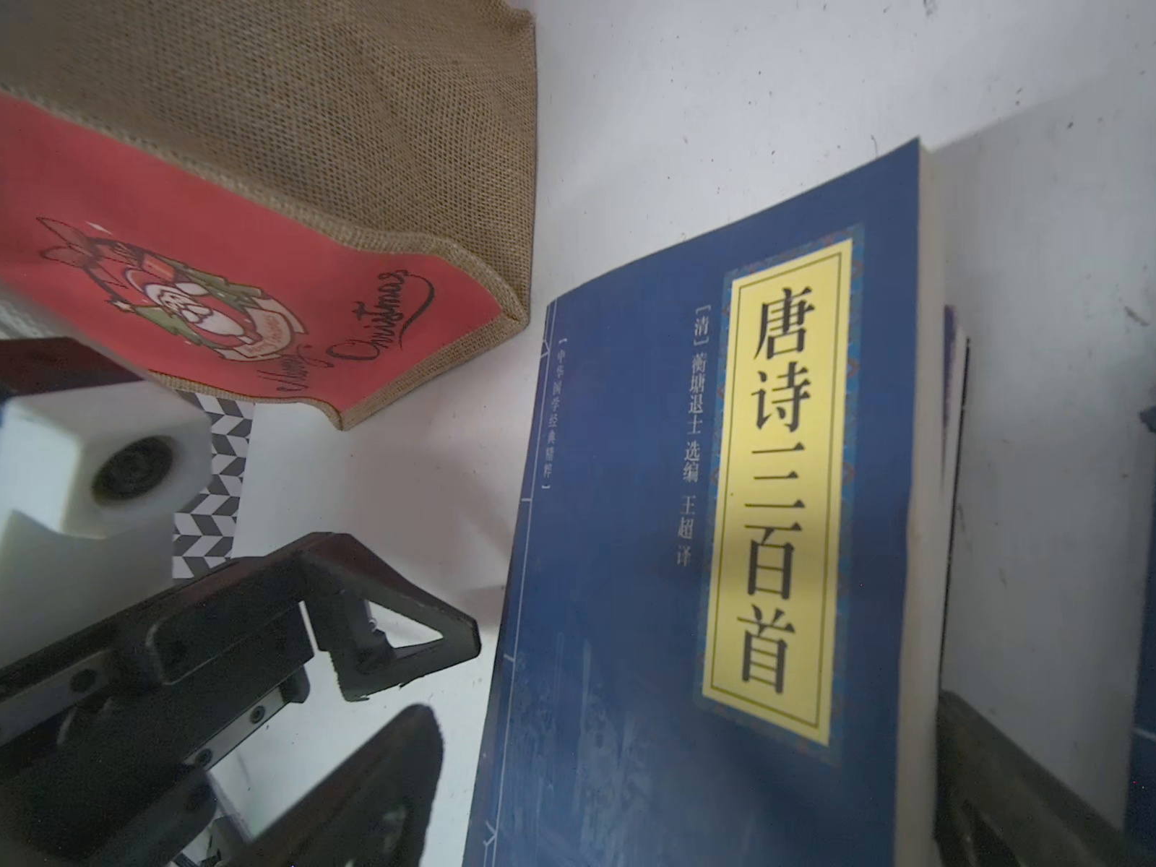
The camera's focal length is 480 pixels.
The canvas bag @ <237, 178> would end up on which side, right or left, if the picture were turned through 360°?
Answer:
left
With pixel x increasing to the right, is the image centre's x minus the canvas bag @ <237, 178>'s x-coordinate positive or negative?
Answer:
positive
